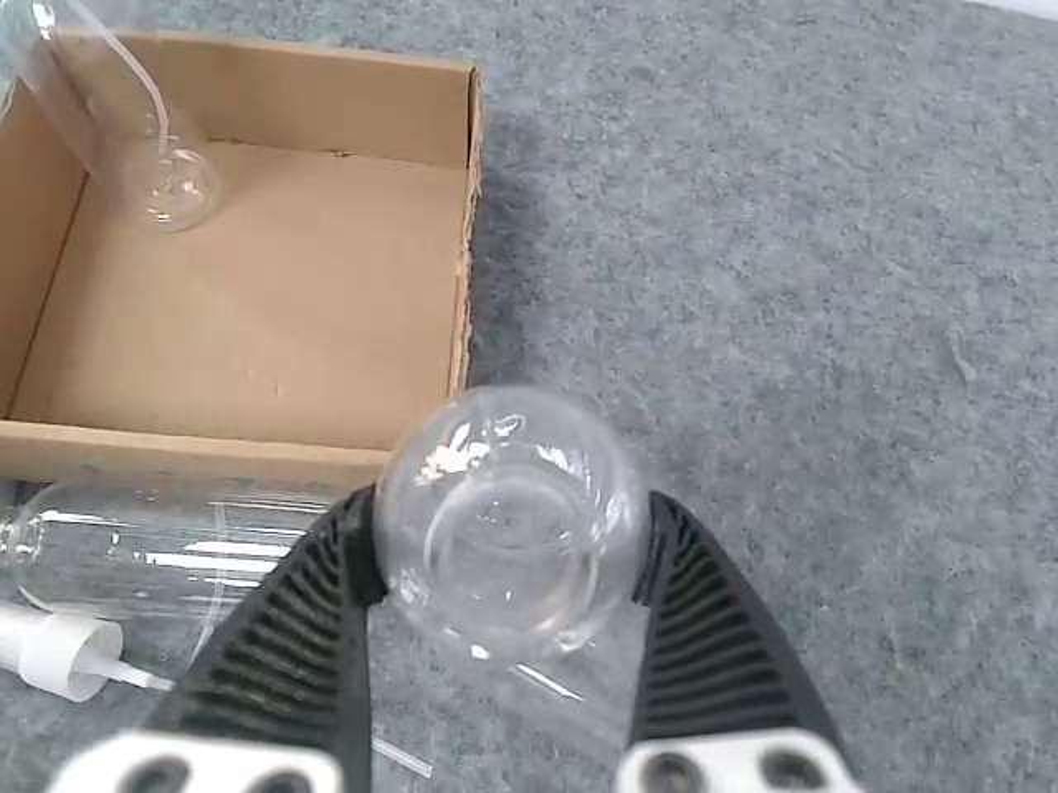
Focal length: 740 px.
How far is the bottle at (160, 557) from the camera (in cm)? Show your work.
Real size: about 4.5 cm
Edge pixels: (158, 614), (164, 487)
Size in pixels = sqrt((164 - 158)^2 + (614 - 487)^2) = 127 px
Depth = focal length * real size / size in pixels = 740 * 4.5 / 127 = 26.2 cm
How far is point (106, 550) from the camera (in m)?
0.260
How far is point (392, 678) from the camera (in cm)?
26.2
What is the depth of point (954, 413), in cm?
33.0
